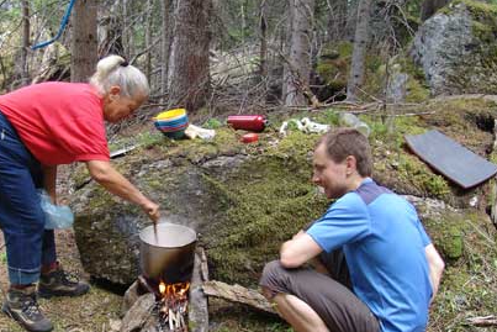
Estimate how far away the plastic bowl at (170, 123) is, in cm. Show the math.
Opposite edges: (153, 123), (188, 123)
True size ~ 26.8 cm
Size in pixels = 188 - 153 = 35 px
Focal length ~ 490 px
Distance from the camera = focal length * true size / size in pixels = 490 * 26.8 / 35 = 375.2 cm
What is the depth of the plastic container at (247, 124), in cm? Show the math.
Opposite edges: (226, 122), (266, 122)
True size ~ 31.9 cm
Size in pixels = 266 - 226 = 40 px
Distance from the camera = focal length * true size / size in pixels = 490 * 31.9 / 40 = 390.8 cm
